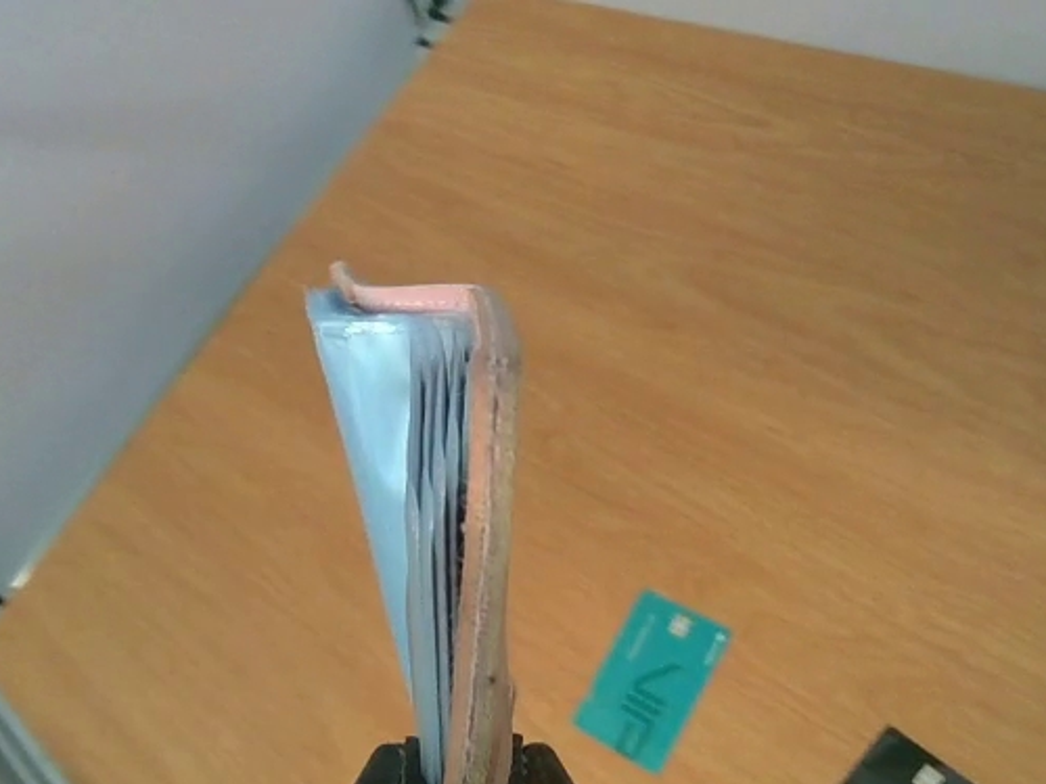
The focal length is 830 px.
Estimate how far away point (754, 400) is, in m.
0.477
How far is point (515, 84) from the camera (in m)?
0.647
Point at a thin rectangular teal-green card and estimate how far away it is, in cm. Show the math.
Pixel: (664, 657)
Opposite edges: (615, 750), (688, 611)
Size in the image = sqrt((688 - 615)^2 + (750 - 611)^2) = 157 px
Real size ≈ 8.4 cm
Depth = focal length * real size / size in the image = 830 * 8.4 / 157 = 44.4 cm
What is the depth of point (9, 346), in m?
0.626
